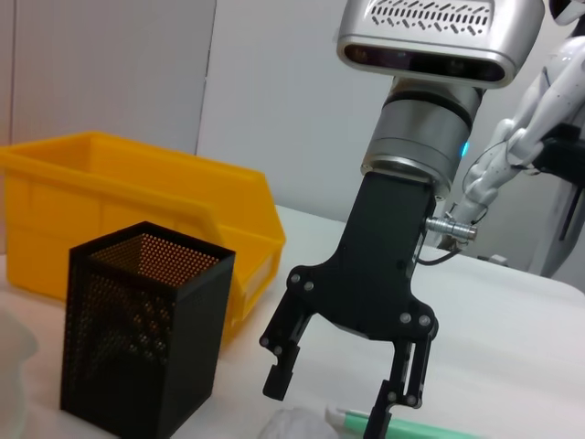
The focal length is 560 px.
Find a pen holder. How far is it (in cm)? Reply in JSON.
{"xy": [136, 339], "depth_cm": 31.6}
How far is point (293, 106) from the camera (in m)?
0.86
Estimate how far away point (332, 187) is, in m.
0.88
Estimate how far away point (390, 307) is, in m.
0.28
